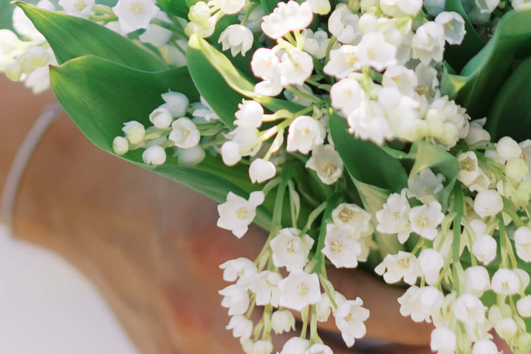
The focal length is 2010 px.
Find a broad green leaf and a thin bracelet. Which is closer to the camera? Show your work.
Broad green leaf: at (137, 102), depth: about 53.4 cm
Thin bracelet: at (21, 166), depth: about 65.3 cm
Depths: 53.4 < 65.3
Closer: broad green leaf
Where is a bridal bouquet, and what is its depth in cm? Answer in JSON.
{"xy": [454, 10], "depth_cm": 51.4}
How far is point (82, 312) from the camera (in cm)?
69.0
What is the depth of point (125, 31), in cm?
52.4
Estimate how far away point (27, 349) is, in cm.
68.4
